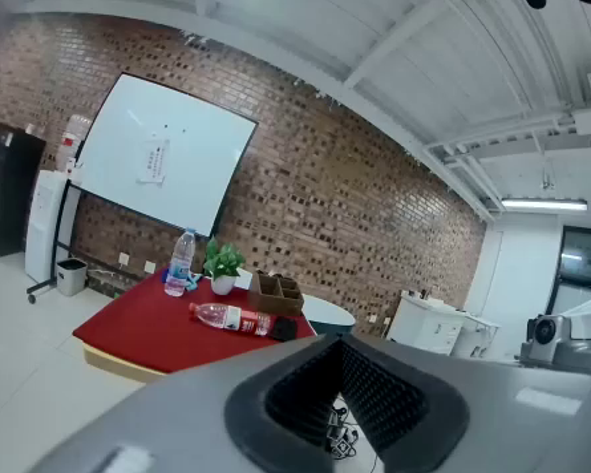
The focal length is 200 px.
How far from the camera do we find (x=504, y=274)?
7.382ft

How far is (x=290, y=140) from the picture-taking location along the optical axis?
176.3 cm

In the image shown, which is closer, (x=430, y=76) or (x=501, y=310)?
(x=430, y=76)

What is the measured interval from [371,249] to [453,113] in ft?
6.15

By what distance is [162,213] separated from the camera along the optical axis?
4.320 feet

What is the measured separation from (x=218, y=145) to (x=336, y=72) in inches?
63.95

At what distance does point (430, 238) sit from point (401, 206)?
0.71 metres

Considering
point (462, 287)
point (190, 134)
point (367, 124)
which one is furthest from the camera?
point (462, 287)

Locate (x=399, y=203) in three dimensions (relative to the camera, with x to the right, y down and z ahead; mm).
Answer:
(1197, -391, 2113)

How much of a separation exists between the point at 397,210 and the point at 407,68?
61.07 inches

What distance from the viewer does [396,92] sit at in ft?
5.88

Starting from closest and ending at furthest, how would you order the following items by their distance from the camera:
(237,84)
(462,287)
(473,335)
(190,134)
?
(190,134) → (237,84) → (473,335) → (462,287)

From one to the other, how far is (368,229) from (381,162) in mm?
772

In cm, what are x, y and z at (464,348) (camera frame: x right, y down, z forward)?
(247.8, 175.3, 211.6)

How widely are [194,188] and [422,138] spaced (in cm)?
279.2

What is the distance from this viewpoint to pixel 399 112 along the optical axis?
208.9cm

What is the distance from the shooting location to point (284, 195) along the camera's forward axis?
180.2 centimetres

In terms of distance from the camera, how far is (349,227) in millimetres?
1989

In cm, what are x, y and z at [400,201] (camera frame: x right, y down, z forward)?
(121.5, -42.4, 211.1)

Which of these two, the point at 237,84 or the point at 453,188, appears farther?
the point at 453,188

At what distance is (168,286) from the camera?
0.62m

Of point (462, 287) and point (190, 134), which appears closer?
point (190, 134)

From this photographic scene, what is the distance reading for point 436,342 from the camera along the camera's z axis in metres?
1.94
